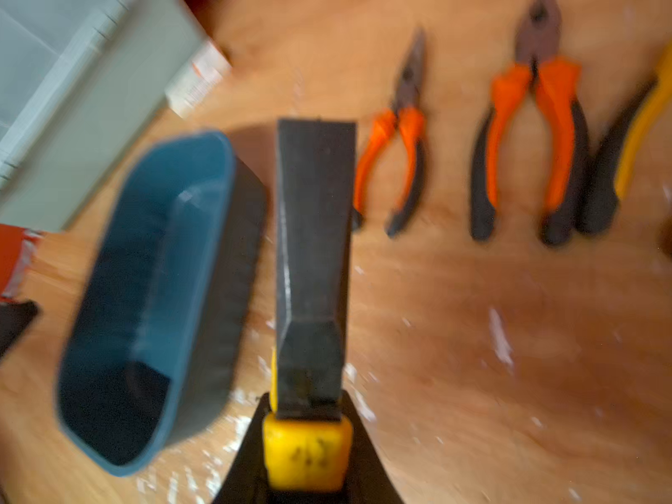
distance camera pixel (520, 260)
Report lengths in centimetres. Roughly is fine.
18 cm.

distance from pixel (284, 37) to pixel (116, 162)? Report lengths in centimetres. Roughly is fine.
33 cm.

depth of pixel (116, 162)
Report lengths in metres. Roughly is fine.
0.43 m.

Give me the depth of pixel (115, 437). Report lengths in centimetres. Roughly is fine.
22 cm.

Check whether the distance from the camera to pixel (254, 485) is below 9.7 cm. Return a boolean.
True

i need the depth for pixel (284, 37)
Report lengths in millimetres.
354 mm.

